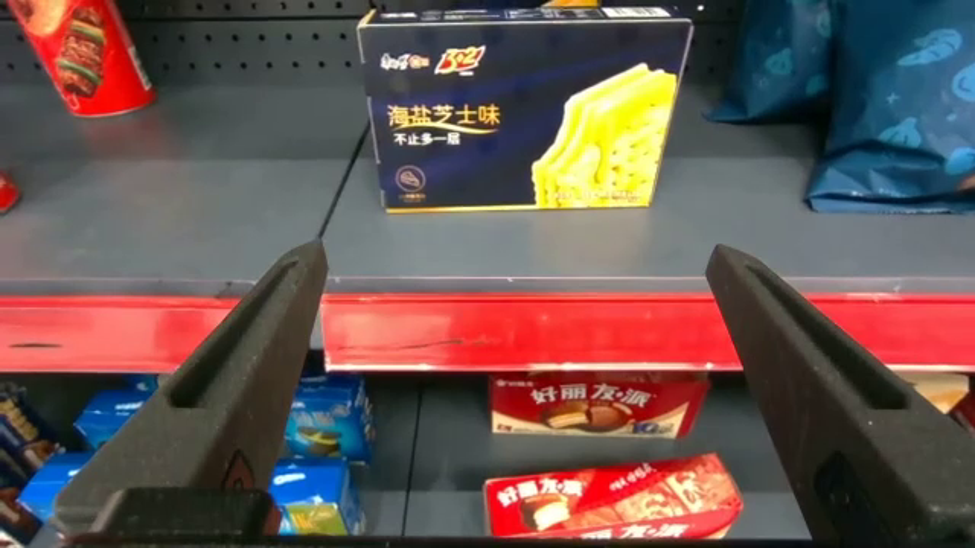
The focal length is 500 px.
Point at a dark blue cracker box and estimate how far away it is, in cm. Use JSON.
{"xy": [523, 96], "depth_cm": 26.8}
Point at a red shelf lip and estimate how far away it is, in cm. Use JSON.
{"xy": [393, 332], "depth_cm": 26.4}
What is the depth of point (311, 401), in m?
0.552
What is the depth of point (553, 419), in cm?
63.5
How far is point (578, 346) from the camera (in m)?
0.267
